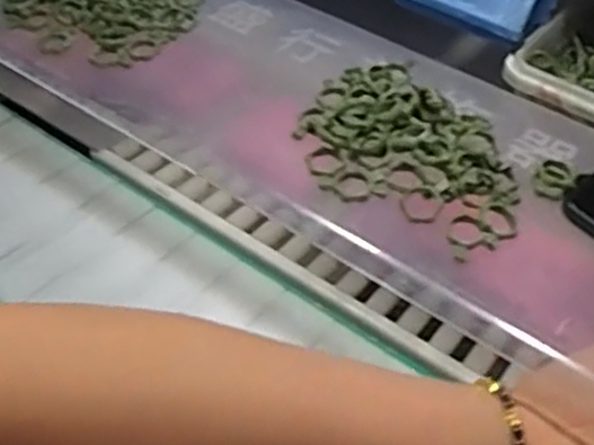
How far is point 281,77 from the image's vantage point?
1.901 feet

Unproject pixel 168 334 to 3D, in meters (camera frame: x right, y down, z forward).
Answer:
(-0.047, 0.041, 0.305)

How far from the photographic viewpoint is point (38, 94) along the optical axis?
26.52 inches

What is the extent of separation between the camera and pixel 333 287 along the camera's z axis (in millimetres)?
506

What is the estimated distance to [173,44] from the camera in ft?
1.710

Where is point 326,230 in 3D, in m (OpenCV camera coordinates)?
(0.016, 0.003, 0.400)

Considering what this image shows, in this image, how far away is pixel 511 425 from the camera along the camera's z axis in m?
0.358

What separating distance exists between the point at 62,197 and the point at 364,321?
21.7 centimetres

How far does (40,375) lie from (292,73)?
358 millimetres

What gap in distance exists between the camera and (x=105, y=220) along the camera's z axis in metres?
0.525

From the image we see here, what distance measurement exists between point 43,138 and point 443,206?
32.1 cm

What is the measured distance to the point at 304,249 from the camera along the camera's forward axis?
1.724 feet

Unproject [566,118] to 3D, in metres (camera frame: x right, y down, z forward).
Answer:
(0.165, -0.063, 0.463)

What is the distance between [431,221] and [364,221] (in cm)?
3.5

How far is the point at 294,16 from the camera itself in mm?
541

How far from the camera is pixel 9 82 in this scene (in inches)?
26.43
